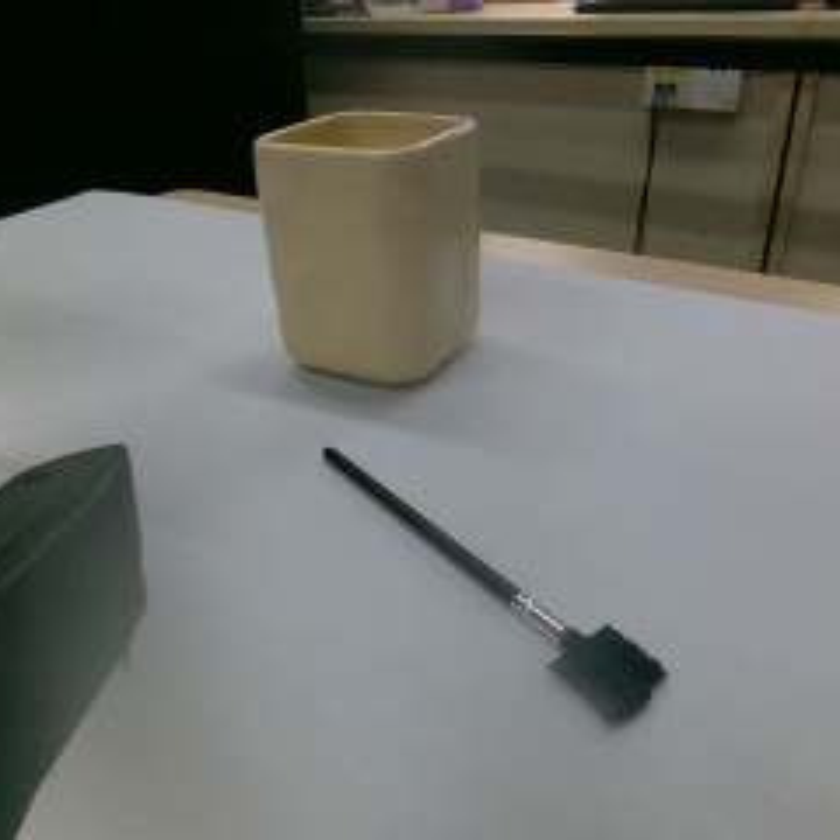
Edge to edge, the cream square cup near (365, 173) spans 3.8 inches.
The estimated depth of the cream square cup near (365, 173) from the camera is 11.9 inches.
